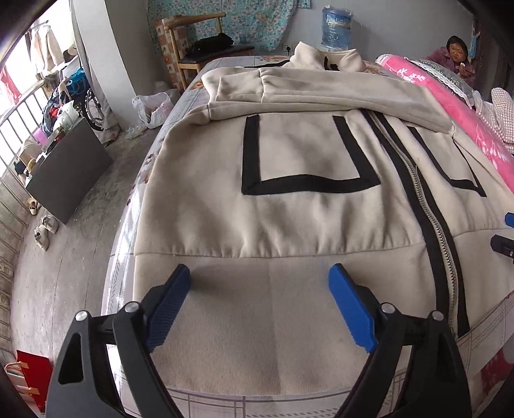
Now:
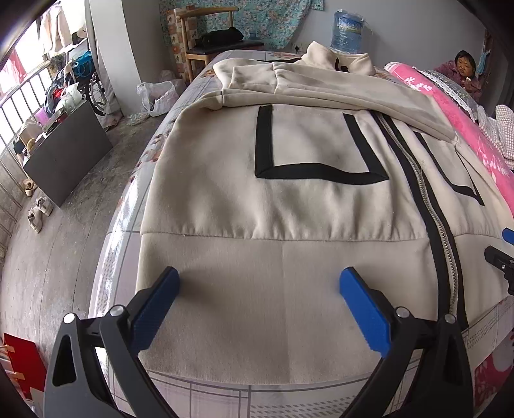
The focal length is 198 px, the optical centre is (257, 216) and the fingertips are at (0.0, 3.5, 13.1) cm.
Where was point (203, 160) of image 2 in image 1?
[192, 179]
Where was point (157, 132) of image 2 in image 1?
[149, 152]
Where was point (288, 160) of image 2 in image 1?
[275, 173]
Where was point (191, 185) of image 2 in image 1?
[180, 205]
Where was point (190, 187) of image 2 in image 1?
[179, 208]
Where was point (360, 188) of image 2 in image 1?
[349, 197]
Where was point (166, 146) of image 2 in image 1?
[155, 168]
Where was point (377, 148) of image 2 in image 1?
[368, 150]
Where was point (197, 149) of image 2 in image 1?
[185, 167]
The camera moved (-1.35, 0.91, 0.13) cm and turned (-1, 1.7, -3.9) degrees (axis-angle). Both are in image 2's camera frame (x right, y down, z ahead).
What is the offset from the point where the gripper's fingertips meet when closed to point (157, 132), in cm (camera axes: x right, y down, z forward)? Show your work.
Same point in image 1: (149, 152)
Lens distortion: noticeable, but triangulation still works here
Without the rotation = (149, 152) rotated by (1, -1.7, 3.9) degrees = (145, 139)
Shift in x = 145 - 157 = -12 px
Pixels from centre = 145 - 257 = -112 px
Depth = (focal length * move right - pixels from centre * move ahead) / shift = (198 * (-1.35) - (-112) * 0.13) / (-12) = (-267.3 - (-14.56)) / (-12) = -252.74 / (-12) = 21.1 cm
Right of the camera ~ -12.6 cm
Down from the camera ~ -10.6 cm
From the fingertips = (right, down, depth) - fingertips = (-12.6, -10.6, 21.1) - (0.0, 3.5, 13.1) = (-12.6, -14.1, 8.0) cm
Between the fingers? no
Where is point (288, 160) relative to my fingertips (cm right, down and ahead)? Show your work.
Same point in image 1: (275, 173)
Lens distortion: small
Without the rotation = (275, 173) rotated by (1, -1.7, 3.9) degrees = (272, 171)
Shift in x = 272 - 288 = -16 px
Pixels from centre = 272 - 257 = 15 px
Depth = (focal length * move right - pixels from centre * move ahead) / shift = (198 * (-1.35) - 15 * 0.13) / (-16) = (-267.3 - 1.95) / (-16) = -269.25 / (-16) = 16.8 cm
Right of the camera ~ 2.8 cm
Down from the camera ~ -4.9 cm
From the fingertips = (right, down, depth) - fingertips = (2.8, -4.9, 16.8) - (0.0, 3.5, 13.1) = (2.8, -8.4, 3.7) cm
Between the fingers? no
